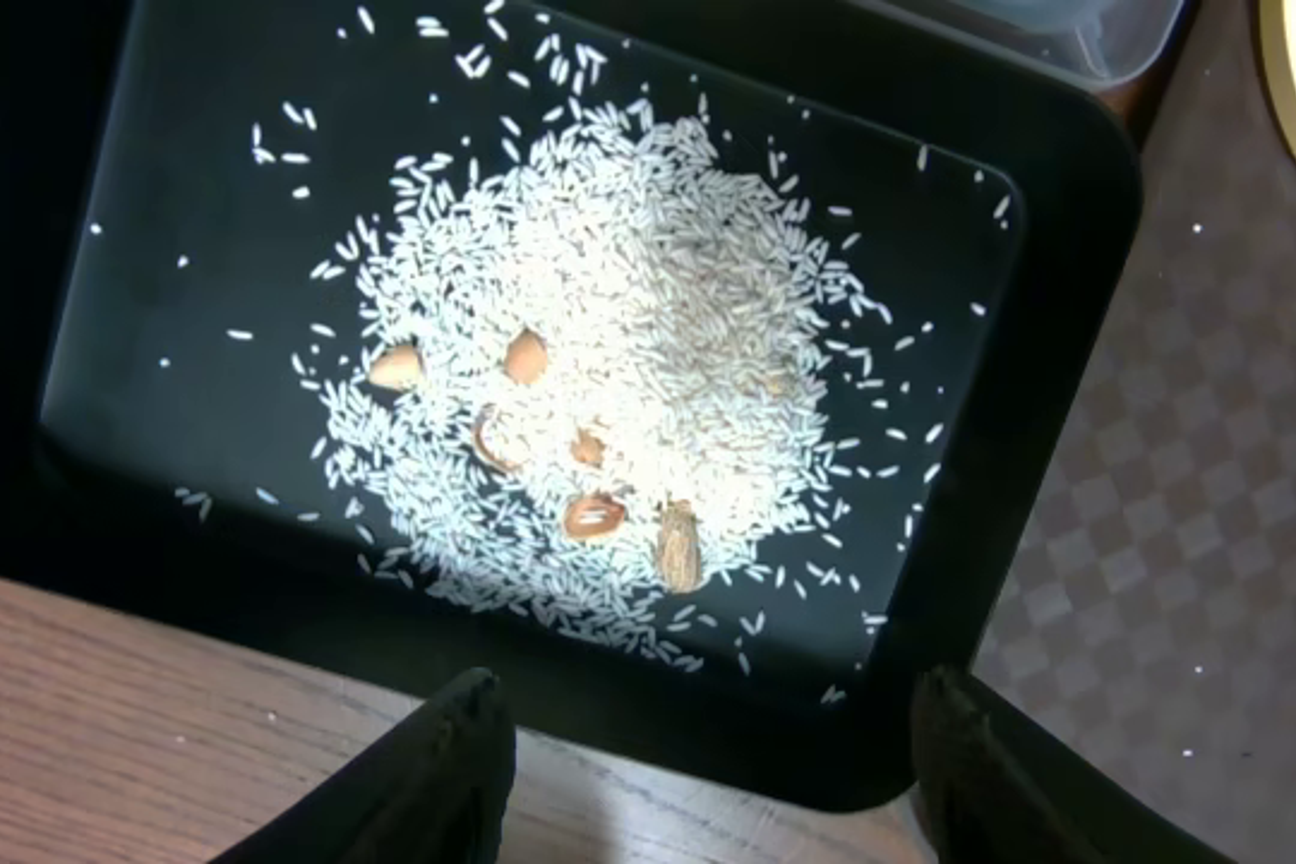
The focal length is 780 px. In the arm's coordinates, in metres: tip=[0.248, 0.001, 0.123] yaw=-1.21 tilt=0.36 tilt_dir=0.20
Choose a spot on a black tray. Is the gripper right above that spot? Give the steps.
Black tray: pixel (58, 514)
Spot straight below the gripper: (676, 506)
Gap right in the picture ≈ -0.170 m
Gap up in the picture ≈ -0.002 m
Picture right, in the arm's axes = (cos(yaw), sin(yaw)) = (cos(-1.21), sin(-1.21)) = (0.353, -0.936)
Picture up, in the arm's axes = (-sin(yaw), cos(yaw)) = (0.936, 0.353)
Move = gap right · picture right + gap up · picture up = -0.170 · (0.353, -0.936) + (-0.002) · (0.936, 0.353) = (-0.062, 0.158) m
Goal = tip + move = (0.248, 0.001) + (-0.062, 0.158) = (0.186, 0.159) m
Distance to move = √((-0.062)² + 0.158²) = 0.170 m
Lined up (within 0.02 m)? 0.170 ≥ 0.02, so no
